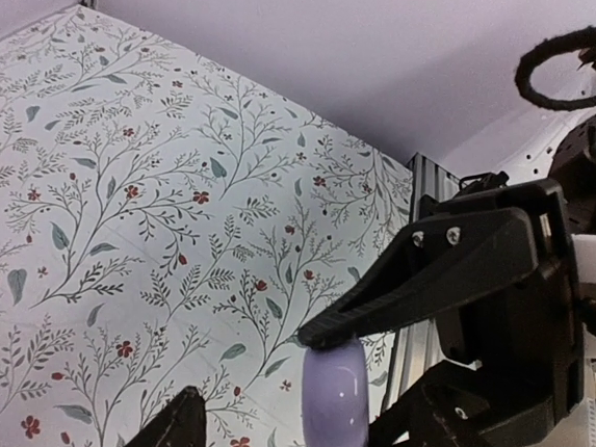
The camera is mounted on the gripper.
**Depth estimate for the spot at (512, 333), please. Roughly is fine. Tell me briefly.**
Somewhere near 12 cm.

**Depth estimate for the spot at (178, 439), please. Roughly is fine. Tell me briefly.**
Somewhere near 7 cm.

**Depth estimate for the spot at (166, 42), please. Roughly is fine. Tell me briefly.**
Somewhere near 52 cm.

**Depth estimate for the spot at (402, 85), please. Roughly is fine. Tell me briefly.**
Somewhere near 53 cm.

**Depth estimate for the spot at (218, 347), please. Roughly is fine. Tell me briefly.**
Somewhere near 29 cm.

